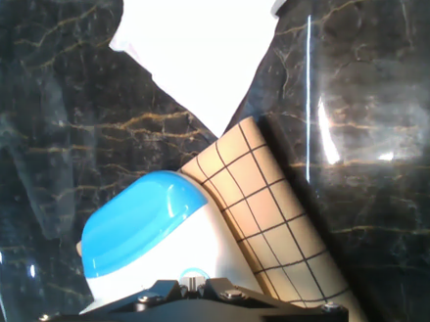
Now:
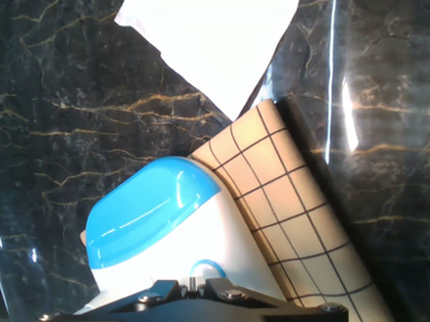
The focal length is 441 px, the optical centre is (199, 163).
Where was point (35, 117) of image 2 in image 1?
[35, 135]
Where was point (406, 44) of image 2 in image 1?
[371, 68]
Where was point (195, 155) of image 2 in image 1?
[184, 169]
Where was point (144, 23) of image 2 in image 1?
[136, 48]
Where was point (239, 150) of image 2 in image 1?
[224, 164]
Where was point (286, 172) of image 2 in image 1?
[267, 185]
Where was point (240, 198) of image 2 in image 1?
[226, 209]
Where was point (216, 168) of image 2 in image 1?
[204, 182]
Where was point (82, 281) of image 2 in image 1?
[78, 290]
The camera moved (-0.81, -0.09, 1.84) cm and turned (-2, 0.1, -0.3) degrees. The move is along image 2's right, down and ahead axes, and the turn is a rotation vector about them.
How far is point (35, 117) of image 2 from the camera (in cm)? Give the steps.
Match in image 1: (35, 135)
Lens distortion: small
With the camera's turn undone = (35, 135) rotated by (2, -0.1, 0.3) degrees = (34, 119)
Shift in y = 119 - 117 = 2 px, too small to triangulate
Depth ≈ 41.5 cm
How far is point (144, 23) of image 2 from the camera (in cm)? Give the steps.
Match in image 1: (136, 48)
Lens distortion: small
With the camera's turn undone = (136, 48) rotated by (2, -0.1, 0.3) degrees = (135, 31)
Shift in x = 135 - 144 = -9 px, too small to triangulate
Depth ≈ 30.2 cm
